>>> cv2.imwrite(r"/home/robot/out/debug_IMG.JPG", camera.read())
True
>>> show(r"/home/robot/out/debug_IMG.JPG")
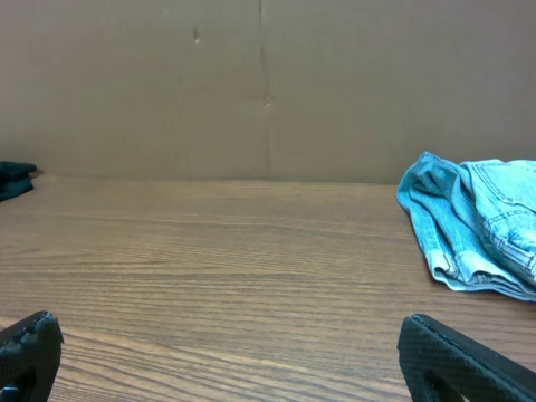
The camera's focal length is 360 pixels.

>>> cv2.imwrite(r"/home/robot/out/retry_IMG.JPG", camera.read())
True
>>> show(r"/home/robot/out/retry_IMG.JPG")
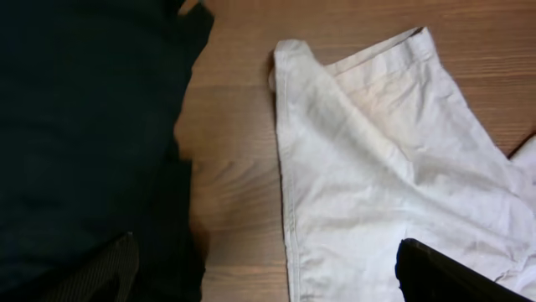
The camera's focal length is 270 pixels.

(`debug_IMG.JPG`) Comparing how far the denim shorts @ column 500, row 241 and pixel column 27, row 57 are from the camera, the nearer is the denim shorts @ column 500, row 241.
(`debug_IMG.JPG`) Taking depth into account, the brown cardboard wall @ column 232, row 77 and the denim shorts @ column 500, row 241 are 0.410 metres apart.
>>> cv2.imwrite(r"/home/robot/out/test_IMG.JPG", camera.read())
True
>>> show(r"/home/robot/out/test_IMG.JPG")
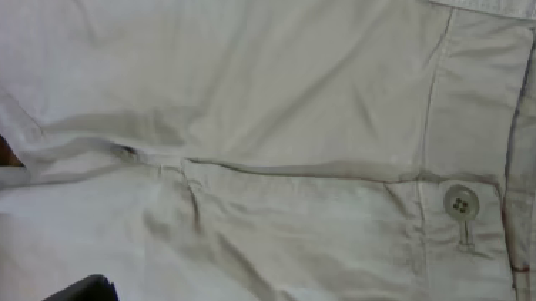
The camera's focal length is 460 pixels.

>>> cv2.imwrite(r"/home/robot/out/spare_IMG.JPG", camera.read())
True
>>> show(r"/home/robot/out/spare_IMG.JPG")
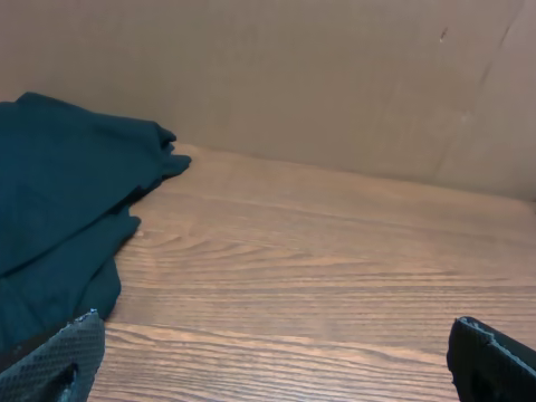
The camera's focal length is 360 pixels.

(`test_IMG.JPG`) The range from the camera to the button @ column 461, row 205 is 0.222 metres.
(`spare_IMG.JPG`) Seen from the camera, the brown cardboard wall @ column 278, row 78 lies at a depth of 0.547 metres.
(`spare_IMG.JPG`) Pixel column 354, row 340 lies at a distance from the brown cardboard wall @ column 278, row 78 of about 0.389 metres.
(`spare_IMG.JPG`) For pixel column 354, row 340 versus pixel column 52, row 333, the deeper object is pixel column 354, row 340.
